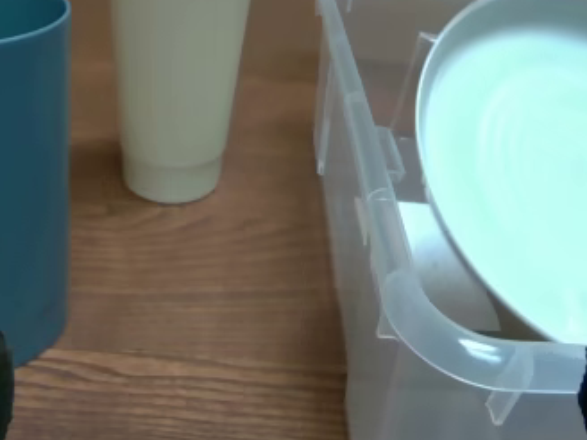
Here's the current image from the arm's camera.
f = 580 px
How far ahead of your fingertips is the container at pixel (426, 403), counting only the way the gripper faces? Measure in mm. 50 mm
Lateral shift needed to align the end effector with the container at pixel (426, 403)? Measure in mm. Right: 37 mm
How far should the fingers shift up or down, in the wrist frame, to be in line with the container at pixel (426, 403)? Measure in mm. Down: 69 mm
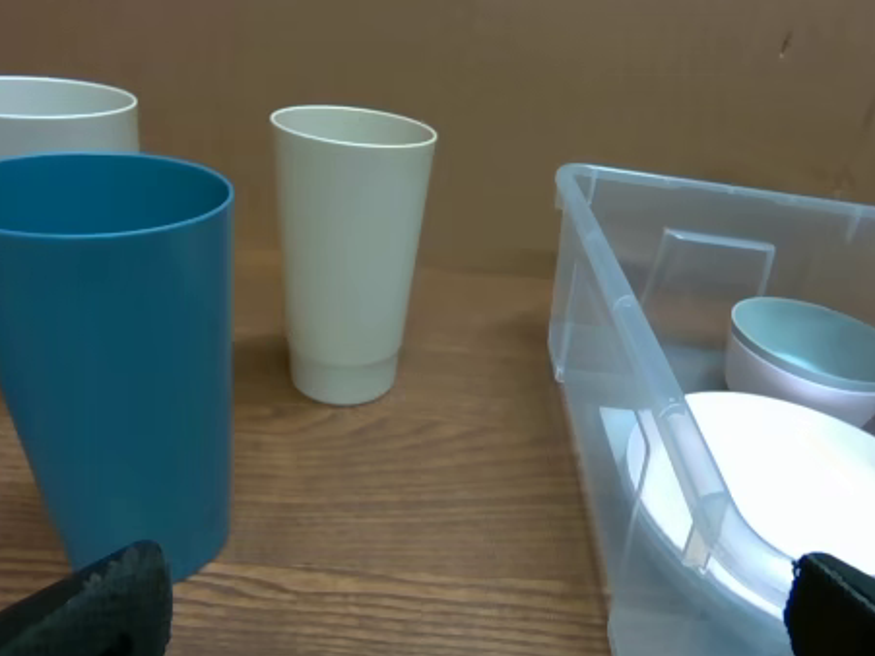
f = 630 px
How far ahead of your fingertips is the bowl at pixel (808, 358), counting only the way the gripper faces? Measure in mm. 314 mm
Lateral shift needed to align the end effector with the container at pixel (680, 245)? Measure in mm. Right: 150 mm
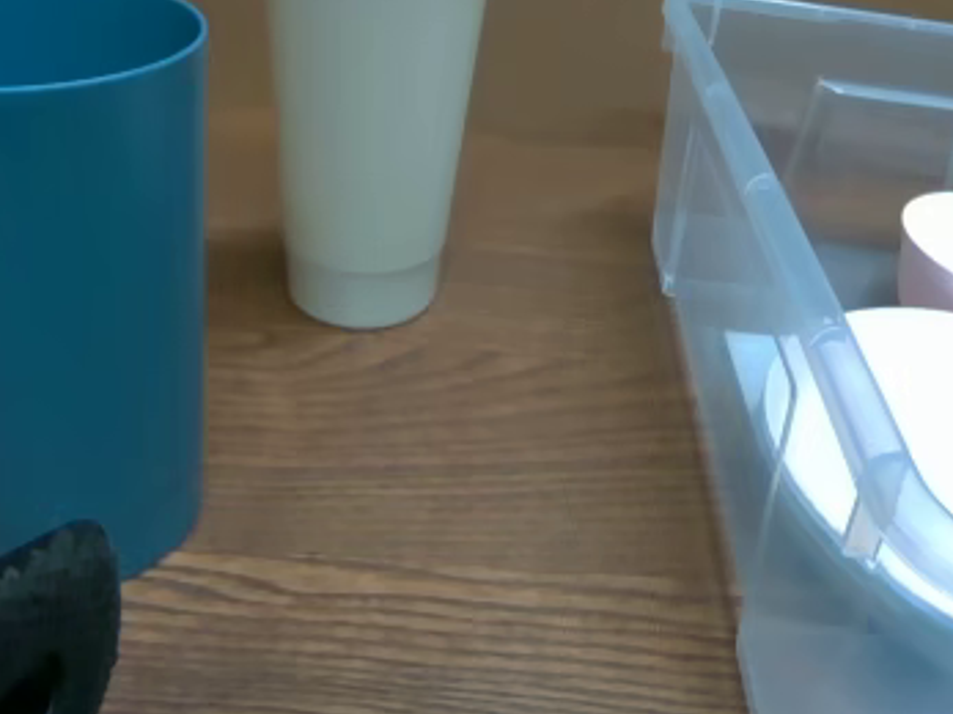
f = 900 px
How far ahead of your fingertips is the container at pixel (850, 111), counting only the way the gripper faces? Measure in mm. 406 mm
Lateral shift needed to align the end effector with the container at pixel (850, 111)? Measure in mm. Right: 157 mm
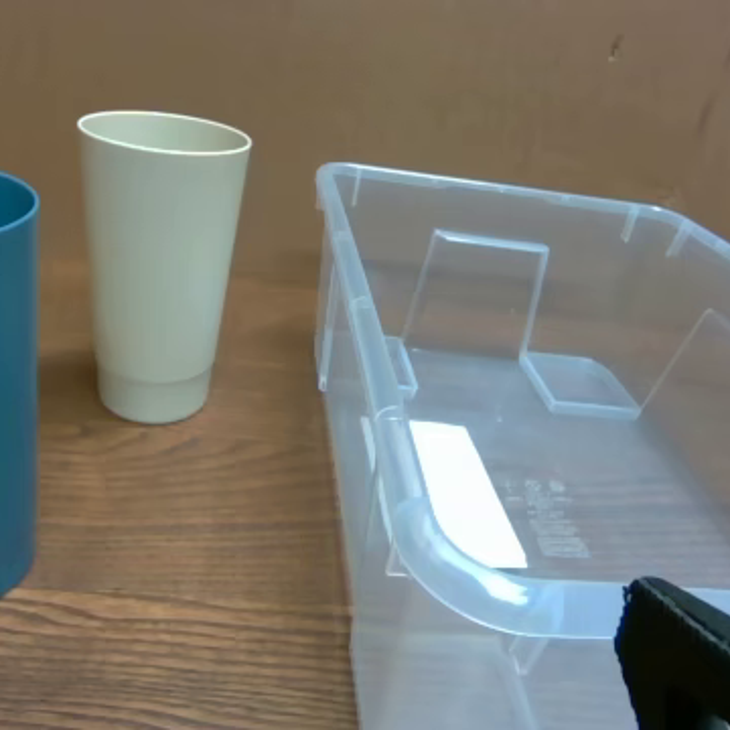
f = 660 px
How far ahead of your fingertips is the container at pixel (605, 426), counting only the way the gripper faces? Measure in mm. 328 mm
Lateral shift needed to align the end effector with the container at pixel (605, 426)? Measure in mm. Right: 213 mm
